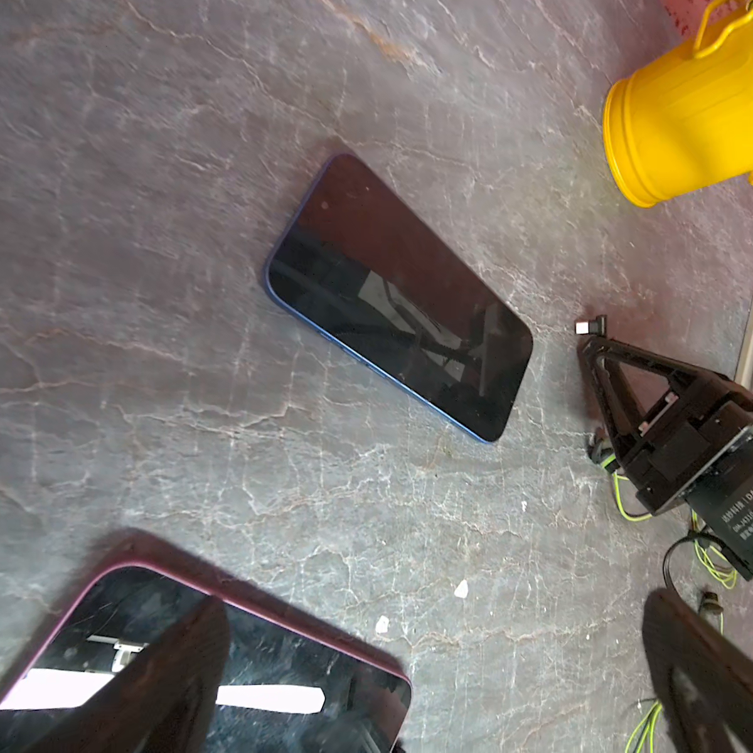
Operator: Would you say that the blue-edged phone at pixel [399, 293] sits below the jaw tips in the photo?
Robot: no
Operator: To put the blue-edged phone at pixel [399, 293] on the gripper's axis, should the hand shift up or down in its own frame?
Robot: up
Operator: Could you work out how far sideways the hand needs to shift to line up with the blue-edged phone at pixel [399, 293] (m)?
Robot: left: 0.017 m
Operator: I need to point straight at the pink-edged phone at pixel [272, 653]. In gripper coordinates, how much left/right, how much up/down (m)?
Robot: left: 0.064 m, down: 0.076 m
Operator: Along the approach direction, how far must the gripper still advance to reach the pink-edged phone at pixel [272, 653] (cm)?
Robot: approximately 3.8 cm
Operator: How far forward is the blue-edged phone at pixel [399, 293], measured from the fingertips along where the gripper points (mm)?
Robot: approximately 130 mm
